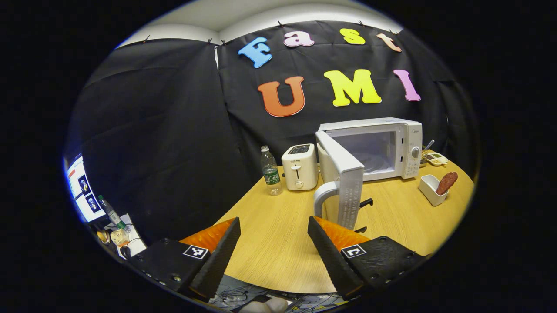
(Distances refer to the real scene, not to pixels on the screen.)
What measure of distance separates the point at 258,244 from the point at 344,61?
1.144m

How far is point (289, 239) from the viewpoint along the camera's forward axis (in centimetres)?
29.8

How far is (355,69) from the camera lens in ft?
2.022

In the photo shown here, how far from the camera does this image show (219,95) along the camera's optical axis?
30.93 inches

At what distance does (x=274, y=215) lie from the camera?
1.353 ft

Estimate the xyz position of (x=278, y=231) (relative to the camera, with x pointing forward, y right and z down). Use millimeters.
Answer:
(339, 7, 232)

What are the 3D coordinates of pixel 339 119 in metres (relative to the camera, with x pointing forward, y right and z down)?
(0.756, 0.383, -0.266)

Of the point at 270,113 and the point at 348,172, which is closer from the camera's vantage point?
the point at 348,172

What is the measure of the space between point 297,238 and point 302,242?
22mm

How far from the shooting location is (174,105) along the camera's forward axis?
0.583 meters

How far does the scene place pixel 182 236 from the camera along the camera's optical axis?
599mm

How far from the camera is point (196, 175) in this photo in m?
0.712

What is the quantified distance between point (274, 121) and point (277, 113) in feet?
0.187

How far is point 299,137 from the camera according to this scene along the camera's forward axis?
0.843 meters

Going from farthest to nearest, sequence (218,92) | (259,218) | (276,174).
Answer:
1. (218,92)
2. (276,174)
3. (259,218)

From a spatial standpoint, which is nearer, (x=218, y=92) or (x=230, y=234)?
(x=230, y=234)

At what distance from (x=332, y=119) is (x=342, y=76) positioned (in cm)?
34.9

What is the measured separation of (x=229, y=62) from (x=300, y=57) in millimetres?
517

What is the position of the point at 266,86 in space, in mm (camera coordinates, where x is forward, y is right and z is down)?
(792, -60, -528)

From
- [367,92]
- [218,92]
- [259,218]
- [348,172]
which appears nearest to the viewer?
[348,172]

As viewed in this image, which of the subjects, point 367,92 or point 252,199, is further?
point 367,92

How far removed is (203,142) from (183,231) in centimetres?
66.7

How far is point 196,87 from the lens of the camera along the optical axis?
661 millimetres
